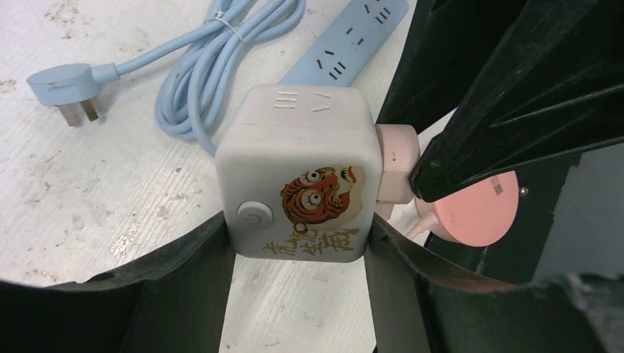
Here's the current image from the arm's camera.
Range to the spot at (x=604, y=42)? 0.096 m.
If you measured from the camera, would the spot at (x=109, y=264) or the spot at (x=295, y=242) be closer? The spot at (x=295, y=242).
What depth does the camera see the spot at (x=582, y=190) at? 0.369 m.
What's the distance to the spot at (x=550, y=200) from the camera position? 0.353 m.
Relative to the camera, is the spot at (x=274, y=51) nearer than the spot at (x=416, y=87)? (Y/N) N.
Measure the spot at (x=416, y=87) to the spot at (x=109, y=264), straight line. 0.233 m.
how far between the spot at (x=295, y=242) and the spot at (x=604, y=42) 0.119 m.
